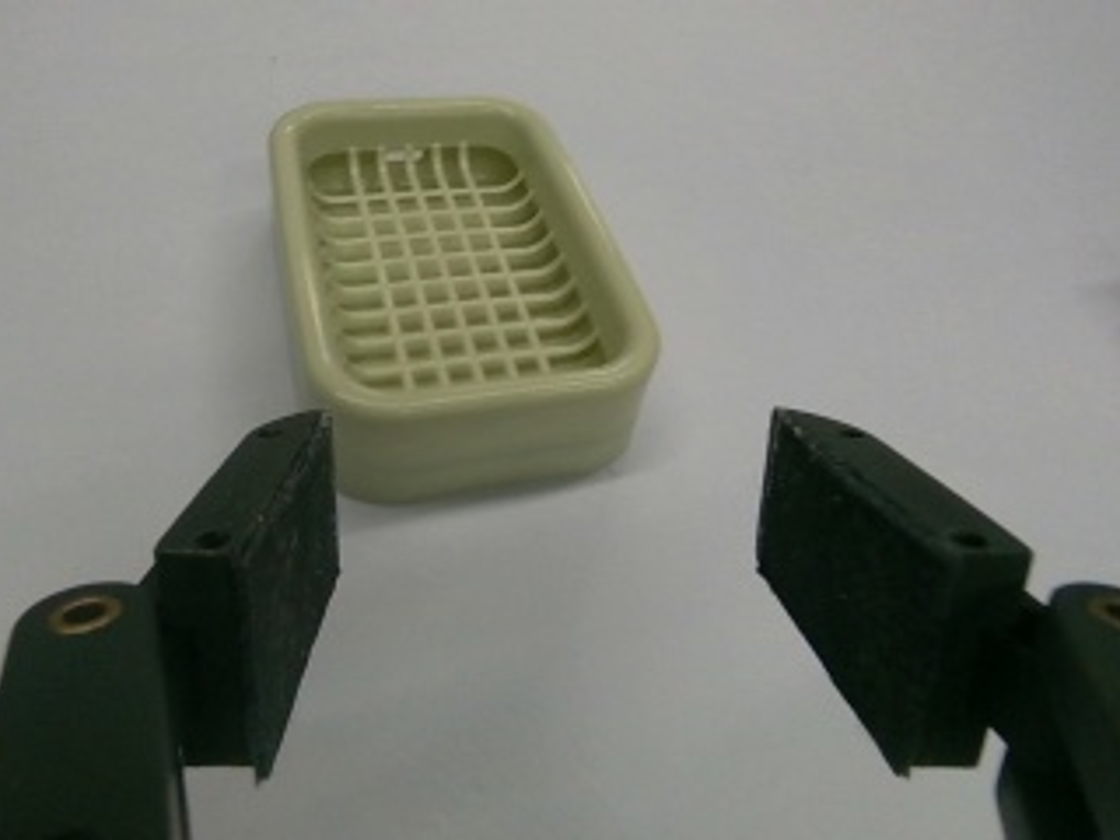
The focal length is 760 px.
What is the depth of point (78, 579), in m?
0.16
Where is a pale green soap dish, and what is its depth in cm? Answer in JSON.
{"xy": [477, 334], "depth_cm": 19.5}
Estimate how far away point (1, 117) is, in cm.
25.9
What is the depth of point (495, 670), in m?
0.16
